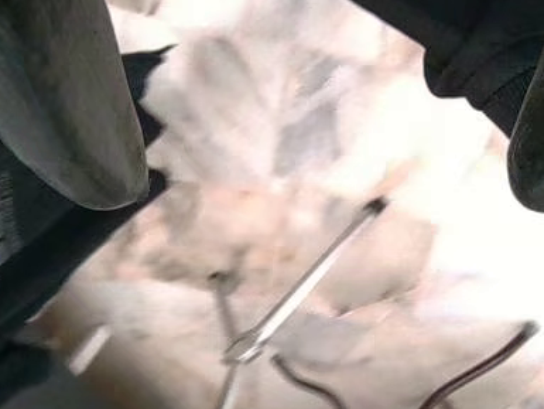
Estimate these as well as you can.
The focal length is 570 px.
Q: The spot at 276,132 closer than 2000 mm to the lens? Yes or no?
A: Yes
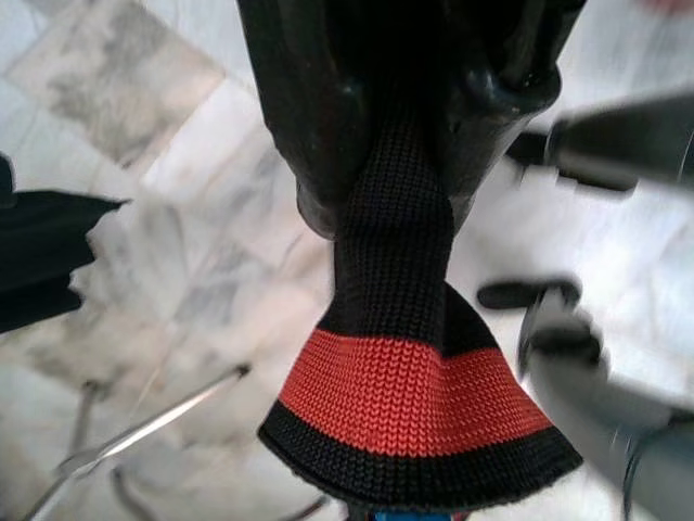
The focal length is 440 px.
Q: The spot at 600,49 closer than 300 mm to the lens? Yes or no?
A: No
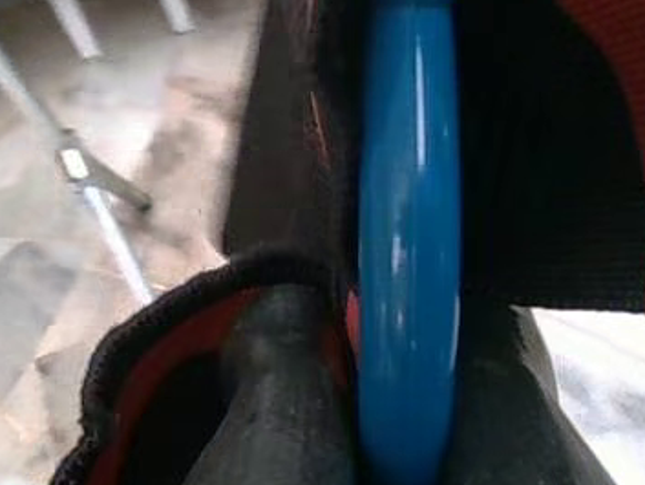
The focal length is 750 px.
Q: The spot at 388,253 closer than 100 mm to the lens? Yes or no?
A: Yes
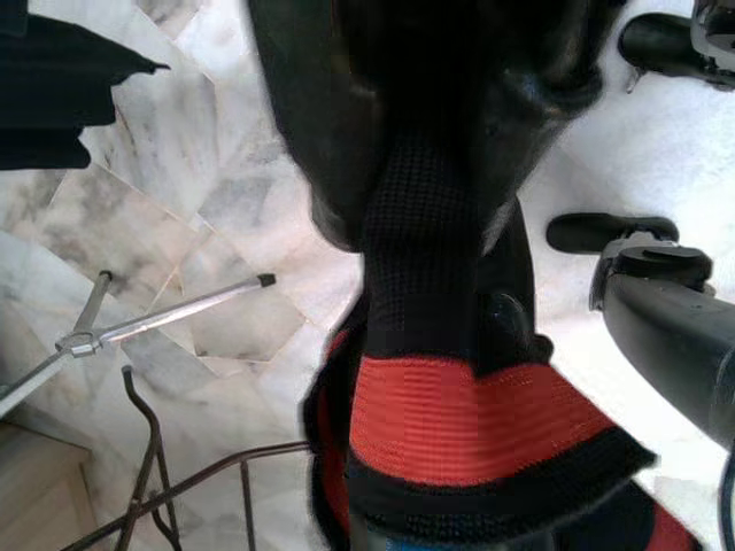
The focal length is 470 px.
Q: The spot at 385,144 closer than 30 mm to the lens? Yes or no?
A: No
